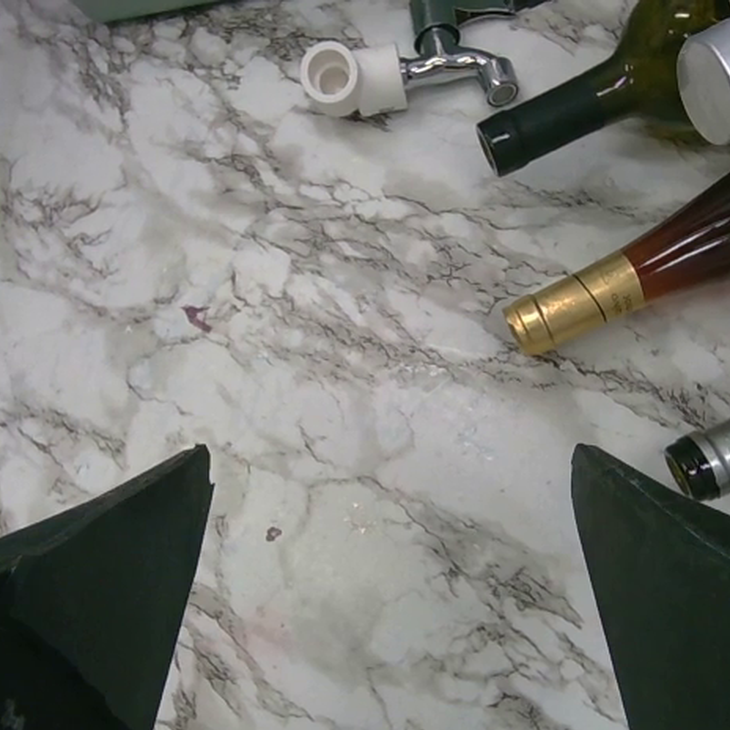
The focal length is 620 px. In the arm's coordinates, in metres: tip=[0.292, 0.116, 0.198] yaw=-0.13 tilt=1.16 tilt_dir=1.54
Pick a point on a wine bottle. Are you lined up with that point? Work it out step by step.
Wine bottle: at (724, 464)
Where the gripper would land if lowered straight down: (484, 512)
Gap right in the image ≈ 0.105 m
Gap up in the image ≈ 0.012 m
Image right, in the arm's axes = (cos(yaw), sin(yaw)) = (cos(-0.13), sin(-0.13)) = (0.992, -0.130)
Image up, in the arm's axes = (-sin(yaw), cos(yaw)) = (0.130, 0.992)
Move = gap right × image right + gap up × image up = 0.105 × (0.992, -0.130) + 0.012 × (0.130, 0.992) = (0.106, -0.002) m
New position = tip + move = (0.292, 0.116) + (0.106, -0.002) = (0.398, 0.114) m
Distance to move = √(0.106² + (-0.002)²) = 0.106 m
Lined up (within 0.02 m)? 0.106 ≥ 0.02, so no
